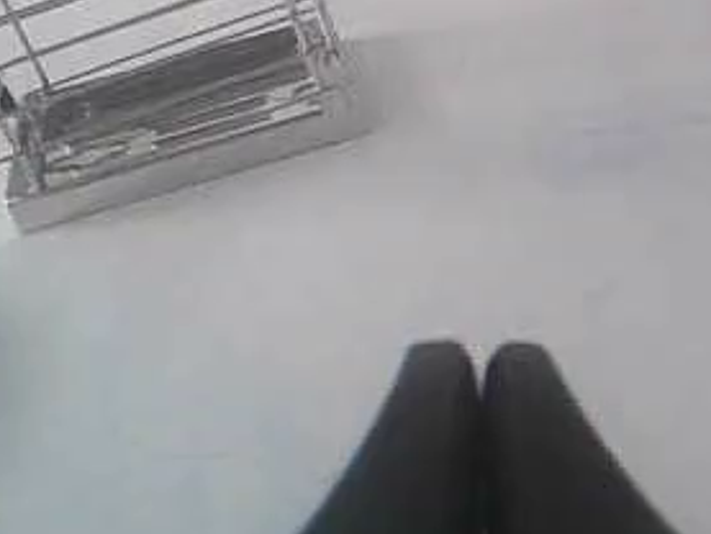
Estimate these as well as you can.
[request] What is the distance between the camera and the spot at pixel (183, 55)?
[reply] 61.1 centimetres
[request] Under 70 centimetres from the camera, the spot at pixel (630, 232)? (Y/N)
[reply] Y
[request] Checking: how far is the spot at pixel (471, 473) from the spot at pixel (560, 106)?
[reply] 43.4 centimetres
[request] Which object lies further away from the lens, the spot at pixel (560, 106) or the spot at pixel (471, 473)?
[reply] the spot at pixel (560, 106)
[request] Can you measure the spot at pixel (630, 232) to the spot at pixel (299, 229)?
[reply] 12.8 centimetres
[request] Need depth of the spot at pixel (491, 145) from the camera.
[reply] 50.5 centimetres
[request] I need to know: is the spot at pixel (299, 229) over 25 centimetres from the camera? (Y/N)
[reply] Y
